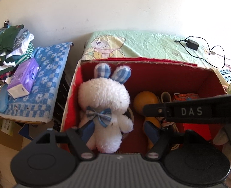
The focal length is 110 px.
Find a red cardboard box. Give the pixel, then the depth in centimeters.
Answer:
(147, 61), 19.0 centimeters

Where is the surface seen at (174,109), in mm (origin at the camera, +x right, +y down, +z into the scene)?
(50, 13, 86)

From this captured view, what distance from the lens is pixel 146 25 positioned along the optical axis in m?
0.505

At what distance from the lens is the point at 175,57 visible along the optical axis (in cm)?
40.7

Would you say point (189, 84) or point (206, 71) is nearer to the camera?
point (206, 71)

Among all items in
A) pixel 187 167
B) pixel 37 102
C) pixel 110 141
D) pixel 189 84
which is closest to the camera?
pixel 187 167

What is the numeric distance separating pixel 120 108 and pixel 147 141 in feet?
0.365

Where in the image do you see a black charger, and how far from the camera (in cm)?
[192, 45], 44.8 cm

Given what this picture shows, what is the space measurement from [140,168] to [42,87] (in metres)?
0.408

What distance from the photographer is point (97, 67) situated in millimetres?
185

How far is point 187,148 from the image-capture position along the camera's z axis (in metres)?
0.058

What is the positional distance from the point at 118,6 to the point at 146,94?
467 millimetres

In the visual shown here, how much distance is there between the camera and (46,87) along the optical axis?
341 mm

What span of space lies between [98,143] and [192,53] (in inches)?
22.40

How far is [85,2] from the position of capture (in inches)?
15.51

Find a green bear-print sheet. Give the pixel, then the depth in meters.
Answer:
(147, 41), 0.471 meters

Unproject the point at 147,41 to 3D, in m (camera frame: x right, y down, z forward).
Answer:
(0.149, -0.248, 0.473)

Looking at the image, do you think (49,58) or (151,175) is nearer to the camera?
(151,175)

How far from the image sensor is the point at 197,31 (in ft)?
1.565

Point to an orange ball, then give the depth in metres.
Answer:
(145, 100), 0.229 metres

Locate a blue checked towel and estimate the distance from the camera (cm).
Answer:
[46,79], 36.3 cm

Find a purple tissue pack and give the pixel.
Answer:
(23, 77)

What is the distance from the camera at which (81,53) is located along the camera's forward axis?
2.138 ft
